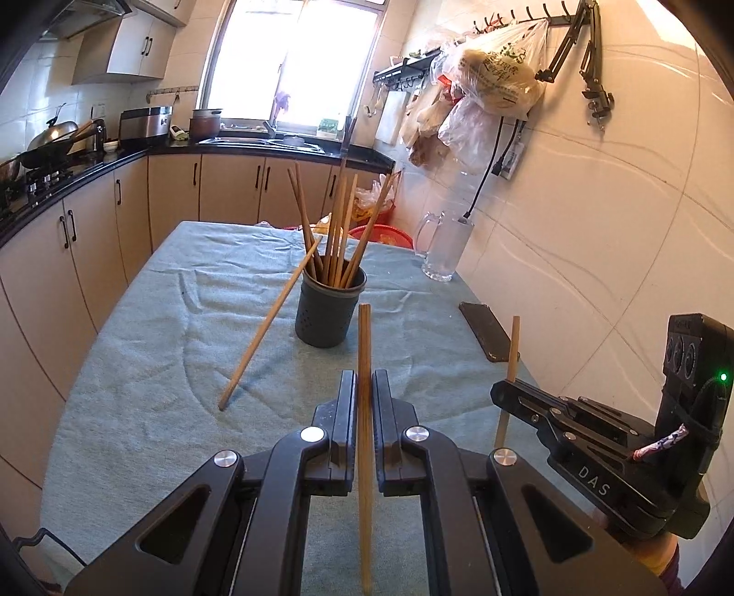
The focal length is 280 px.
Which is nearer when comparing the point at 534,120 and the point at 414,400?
the point at 414,400

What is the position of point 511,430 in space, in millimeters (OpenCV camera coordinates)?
(208, 177, 332)

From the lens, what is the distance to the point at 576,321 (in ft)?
1.522

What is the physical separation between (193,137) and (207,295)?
1.652m

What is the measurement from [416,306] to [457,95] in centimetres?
72.6

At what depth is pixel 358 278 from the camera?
0.371 metres

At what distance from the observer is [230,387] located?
266 mm

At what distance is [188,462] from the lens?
197 millimetres

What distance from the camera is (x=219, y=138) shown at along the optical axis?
4.599 feet

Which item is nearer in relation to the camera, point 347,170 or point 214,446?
point 214,446

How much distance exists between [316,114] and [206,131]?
0.795m

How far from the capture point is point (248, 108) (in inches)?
60.70

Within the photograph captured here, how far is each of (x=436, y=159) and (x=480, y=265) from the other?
0.540 m

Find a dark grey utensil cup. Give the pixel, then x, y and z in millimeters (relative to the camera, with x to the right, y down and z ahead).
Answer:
[329, 307], at (-42, 3, 336)

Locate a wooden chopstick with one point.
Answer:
[364,349]

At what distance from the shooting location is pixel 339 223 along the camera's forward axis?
37.0 cm

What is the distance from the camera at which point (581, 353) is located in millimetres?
443

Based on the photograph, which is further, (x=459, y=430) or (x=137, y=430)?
(x=459, y=430)

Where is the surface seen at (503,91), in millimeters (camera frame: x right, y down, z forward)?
(339, -525, 478)
